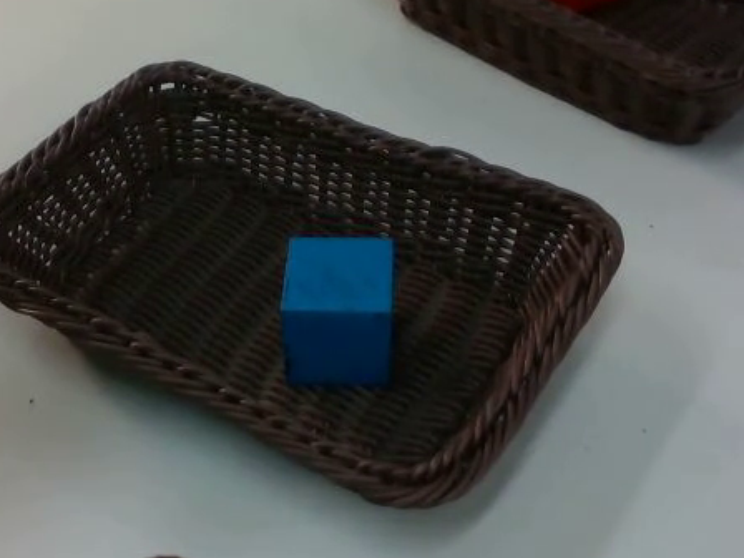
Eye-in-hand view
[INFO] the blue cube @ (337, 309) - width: 4.8 cm
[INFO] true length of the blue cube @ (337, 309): 6.9 cm
